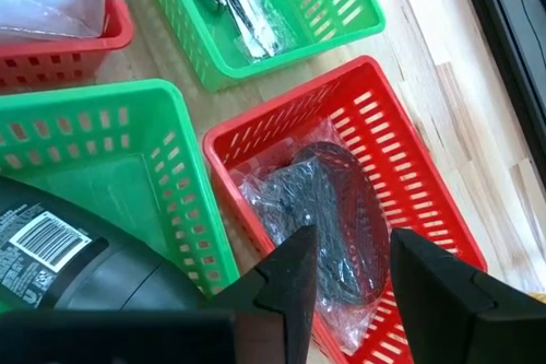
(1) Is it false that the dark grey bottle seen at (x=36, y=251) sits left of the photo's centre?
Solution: No.
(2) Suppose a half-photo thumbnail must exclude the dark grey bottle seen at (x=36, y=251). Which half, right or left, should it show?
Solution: Right.
